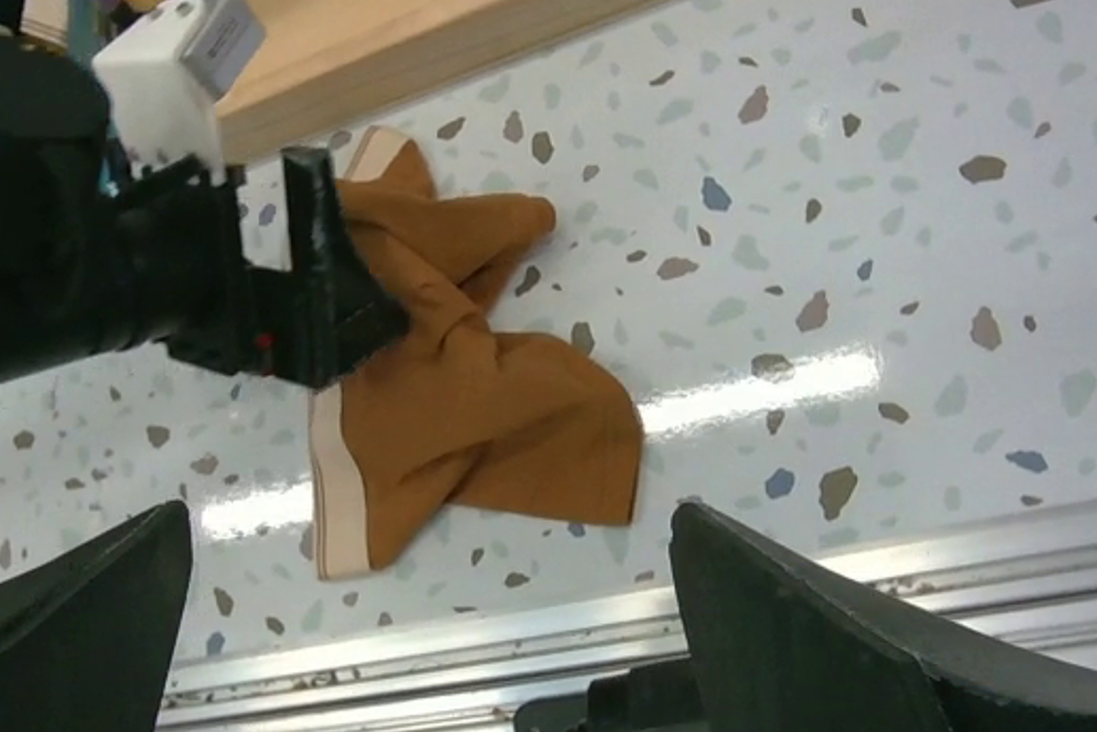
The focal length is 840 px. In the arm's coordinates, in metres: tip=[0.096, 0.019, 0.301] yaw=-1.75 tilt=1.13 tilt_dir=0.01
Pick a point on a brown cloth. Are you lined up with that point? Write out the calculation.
Brown cloth: pixel (465, 414)
Going straight down, the gripper lands at: (657, 574)
Gap right in the picture ≈ -0.083 m
Gap up in the picture ≈ 0.078 m
Picture right, in the arm's axes = (cos(yaw), sin(yaw)) = (cos(-1.75), sin(-1.75)) = (-0.178, -0.984)
Picture up, in the arm's axes = (-sin(yaw), cos(yaw)) = (0.984, -0.178)
Move = gap right × picture right + gap up × picture up = -0.083 × (-0.178, -0.984) + 0.078 × (0.984, -0.178) = (0.092, 0.068) m
Target = tip + move = (0.096, 0.019) + (0.092, 0.068) = (0.188, 0.087) m
Length of the move = √(0.092² + 0.068²) = 0.114 m
Lined up (within 0.02 m)? 0.114 ≥ 0.02, so no
